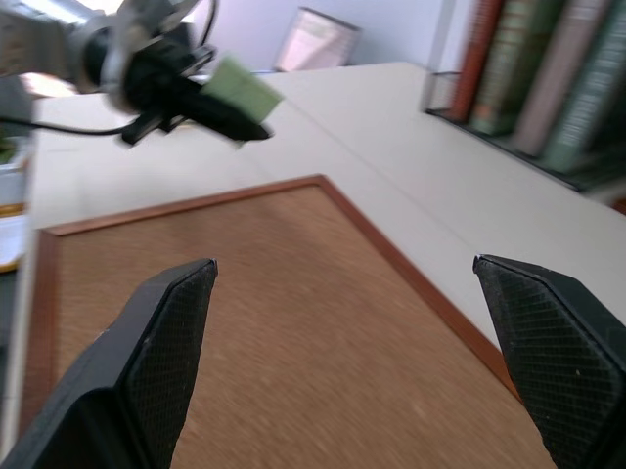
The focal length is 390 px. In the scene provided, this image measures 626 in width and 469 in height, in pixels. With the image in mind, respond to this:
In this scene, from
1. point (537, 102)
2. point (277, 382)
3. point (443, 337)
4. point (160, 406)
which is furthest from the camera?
point (537, 102)

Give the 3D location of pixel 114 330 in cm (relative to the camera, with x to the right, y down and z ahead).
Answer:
(-3.3, 1.7, 6.6)

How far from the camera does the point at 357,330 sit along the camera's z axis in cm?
27.0

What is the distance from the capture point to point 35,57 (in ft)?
0.987

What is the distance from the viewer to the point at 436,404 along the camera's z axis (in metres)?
0.231

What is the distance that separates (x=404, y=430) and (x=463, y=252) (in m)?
0.187

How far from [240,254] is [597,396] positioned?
285 mm

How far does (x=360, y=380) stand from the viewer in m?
0.240

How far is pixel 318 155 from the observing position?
0.489 metres

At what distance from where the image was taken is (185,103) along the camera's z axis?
282 mm

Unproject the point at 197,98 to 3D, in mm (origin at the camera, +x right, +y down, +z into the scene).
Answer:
(-81, -100, 279)

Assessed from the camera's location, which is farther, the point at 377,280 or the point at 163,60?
the point at 377,280

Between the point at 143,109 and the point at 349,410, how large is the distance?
263 millimetres

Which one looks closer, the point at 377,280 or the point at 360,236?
the point at 377,280

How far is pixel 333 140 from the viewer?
1.725ft

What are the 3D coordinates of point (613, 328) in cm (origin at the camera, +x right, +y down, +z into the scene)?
(5.2, 1.6, 6.4)

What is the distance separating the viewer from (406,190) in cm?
43.5

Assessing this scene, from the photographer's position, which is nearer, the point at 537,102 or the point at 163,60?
the point at 163,60

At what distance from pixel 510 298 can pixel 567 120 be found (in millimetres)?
522

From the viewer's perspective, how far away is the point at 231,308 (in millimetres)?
280

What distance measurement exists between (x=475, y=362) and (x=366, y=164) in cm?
28.5

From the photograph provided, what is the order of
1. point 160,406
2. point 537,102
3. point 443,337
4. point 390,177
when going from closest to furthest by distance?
point 160,406 → point 443,337 → point 390,177 → point 537,102
